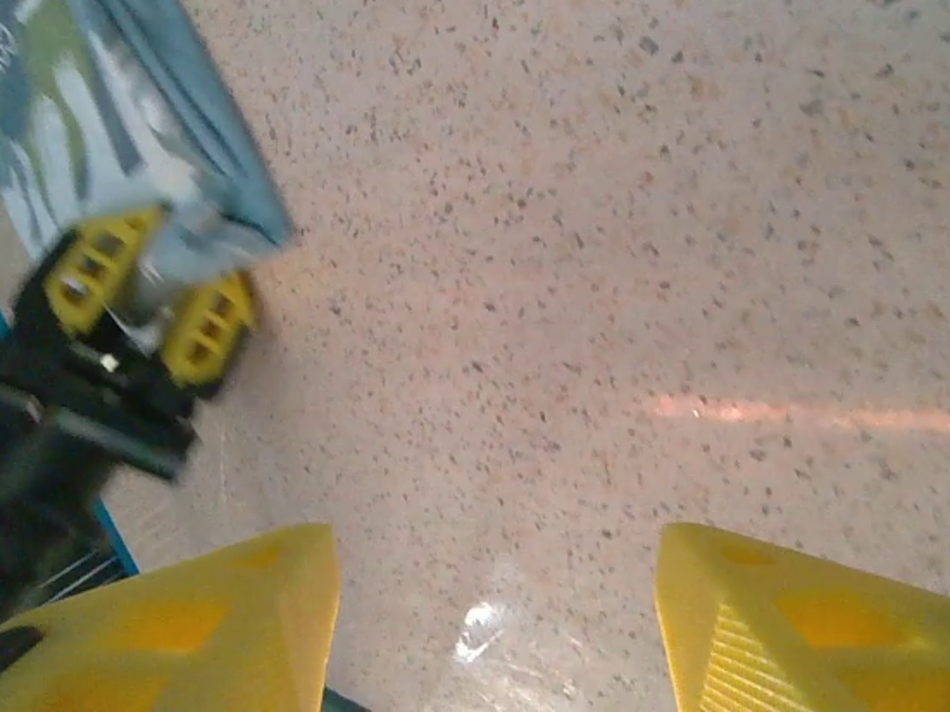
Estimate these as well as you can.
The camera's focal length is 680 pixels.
1. Which way to the t-shirt located at (69, 92) from the tool tip, left or right? Tell me briefly.
Left!
2. wrist camera vertical offset from the tool axis to the t-shirt located at (69, 92)
Tell me briefly.
Roughly 2.8cm up.
